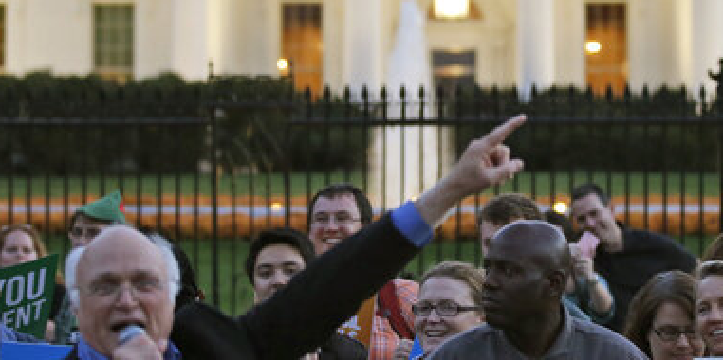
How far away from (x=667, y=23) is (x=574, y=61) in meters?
2.16

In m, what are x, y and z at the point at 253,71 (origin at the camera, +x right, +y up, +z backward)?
(-2.35, 2.37, -37.92)

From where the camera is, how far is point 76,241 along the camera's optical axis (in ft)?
29.1

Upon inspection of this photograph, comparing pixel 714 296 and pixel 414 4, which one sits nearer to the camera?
pixel 714 296

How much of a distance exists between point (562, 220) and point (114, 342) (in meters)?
4.49

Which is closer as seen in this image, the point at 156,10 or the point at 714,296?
the point at 714,296

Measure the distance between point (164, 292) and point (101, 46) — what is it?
3431 centimetres

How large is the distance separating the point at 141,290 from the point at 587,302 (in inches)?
180

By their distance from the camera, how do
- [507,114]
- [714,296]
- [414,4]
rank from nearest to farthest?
[714,296], [507,114], [414,4]

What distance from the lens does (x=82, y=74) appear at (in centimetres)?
3668

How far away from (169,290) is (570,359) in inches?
47.8

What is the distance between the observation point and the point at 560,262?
4.78 m

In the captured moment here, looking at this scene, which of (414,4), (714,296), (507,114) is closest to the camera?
(714,296)

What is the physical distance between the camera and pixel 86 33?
37.6 m

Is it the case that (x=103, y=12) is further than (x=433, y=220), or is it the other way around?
(x=103, y=12)

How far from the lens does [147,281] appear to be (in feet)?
13.5

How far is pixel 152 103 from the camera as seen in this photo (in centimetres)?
1249

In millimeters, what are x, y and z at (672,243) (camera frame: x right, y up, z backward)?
(1794, -366, -9946)

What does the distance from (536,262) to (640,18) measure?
33.2m

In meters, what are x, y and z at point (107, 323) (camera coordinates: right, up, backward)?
(-0.60, -0.34, -4.11)

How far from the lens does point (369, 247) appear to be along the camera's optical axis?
4383 mm

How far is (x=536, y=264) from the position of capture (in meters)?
4.75

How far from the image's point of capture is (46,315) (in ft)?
25.1
